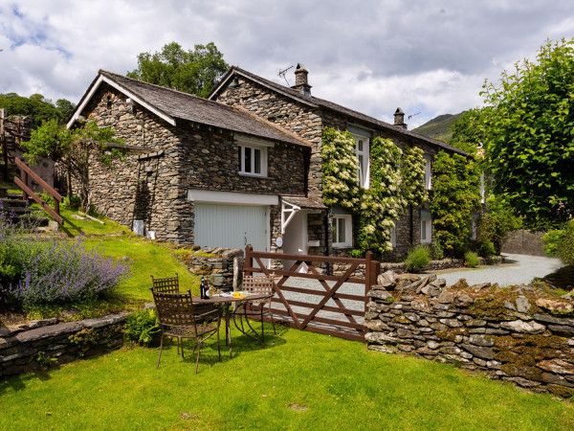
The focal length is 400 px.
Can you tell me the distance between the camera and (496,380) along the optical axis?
539cm

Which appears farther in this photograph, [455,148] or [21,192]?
[455,148]

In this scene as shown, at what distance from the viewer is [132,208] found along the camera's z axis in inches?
533

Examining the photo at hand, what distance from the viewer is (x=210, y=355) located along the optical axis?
6398mm

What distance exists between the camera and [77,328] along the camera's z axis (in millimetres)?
5836

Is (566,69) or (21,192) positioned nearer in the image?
(566,69)

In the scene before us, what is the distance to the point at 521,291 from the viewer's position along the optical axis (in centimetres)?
566

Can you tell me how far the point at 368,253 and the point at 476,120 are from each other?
4.34 m

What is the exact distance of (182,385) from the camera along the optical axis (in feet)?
17.2

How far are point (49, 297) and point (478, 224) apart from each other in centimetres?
2520

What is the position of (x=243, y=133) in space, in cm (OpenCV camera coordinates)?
(-146, -274, 1343)

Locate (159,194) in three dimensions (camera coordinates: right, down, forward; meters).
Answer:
(-4.04, -0.65, 12.69)

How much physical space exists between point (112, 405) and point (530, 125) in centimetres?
796

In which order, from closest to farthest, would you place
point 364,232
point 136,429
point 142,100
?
point 136,429
point 142,100
point 364,232

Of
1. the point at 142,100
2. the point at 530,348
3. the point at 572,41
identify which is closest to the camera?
the point at 530,348

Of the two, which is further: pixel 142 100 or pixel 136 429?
pixel 142 100

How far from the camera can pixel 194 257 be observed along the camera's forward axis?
1040 cm

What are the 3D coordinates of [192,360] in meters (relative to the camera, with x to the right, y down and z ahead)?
(-1.45, 2.22, 6.15)

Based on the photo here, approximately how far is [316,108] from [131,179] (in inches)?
293

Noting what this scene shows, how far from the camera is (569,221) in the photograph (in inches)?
337

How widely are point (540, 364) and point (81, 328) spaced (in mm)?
6298

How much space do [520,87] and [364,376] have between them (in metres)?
6.00

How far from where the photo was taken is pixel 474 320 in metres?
5.65
